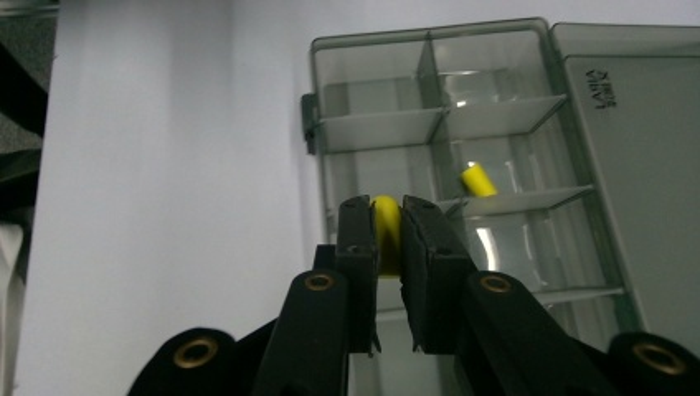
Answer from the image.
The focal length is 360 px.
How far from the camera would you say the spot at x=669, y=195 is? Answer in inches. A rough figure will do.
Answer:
approximately 8 in
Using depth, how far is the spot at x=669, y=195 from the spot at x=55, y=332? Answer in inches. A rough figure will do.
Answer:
approximately 14 in
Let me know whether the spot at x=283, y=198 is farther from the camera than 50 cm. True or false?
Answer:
false
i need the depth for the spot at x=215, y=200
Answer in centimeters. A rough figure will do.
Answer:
approximately 21 cm
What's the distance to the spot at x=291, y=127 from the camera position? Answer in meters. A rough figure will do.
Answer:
approximately 0.23 m
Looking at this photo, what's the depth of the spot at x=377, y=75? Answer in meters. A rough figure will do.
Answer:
approximately 0.23 m
